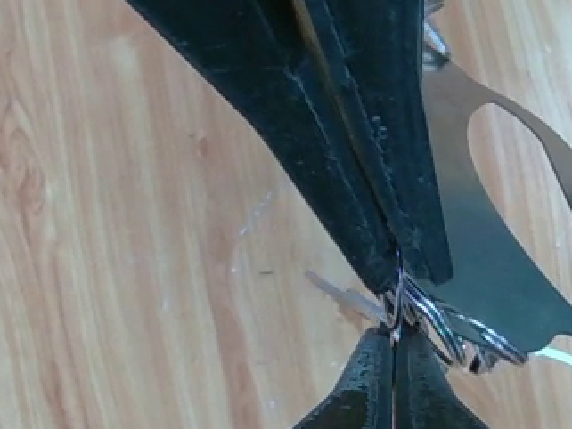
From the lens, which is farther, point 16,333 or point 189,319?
point 16,333

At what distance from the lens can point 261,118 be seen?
0.10 metres

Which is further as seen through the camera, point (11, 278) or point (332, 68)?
point (11, 278)

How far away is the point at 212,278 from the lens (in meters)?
0.40

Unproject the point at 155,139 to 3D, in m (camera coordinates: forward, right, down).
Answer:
(0.410, -0.065, -0.038)

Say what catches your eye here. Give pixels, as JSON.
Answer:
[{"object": "keyring", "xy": [465, 330]}]

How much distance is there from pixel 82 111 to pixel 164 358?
0.14 metres

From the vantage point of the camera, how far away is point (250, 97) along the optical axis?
9.3cm

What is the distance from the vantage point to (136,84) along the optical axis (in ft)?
1.36

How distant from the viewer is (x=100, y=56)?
16.67 inches

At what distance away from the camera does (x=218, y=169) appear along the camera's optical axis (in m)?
0.40

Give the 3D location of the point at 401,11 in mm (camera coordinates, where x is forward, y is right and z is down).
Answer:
(86, 13, -23)

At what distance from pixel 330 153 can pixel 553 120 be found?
27.8 cm

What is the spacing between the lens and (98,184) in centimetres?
41.9

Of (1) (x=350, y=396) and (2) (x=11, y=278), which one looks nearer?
(1) (x=350, y=396)

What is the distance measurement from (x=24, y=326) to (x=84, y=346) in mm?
36

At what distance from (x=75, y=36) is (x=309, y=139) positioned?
0.36 meters

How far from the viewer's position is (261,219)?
390 mm
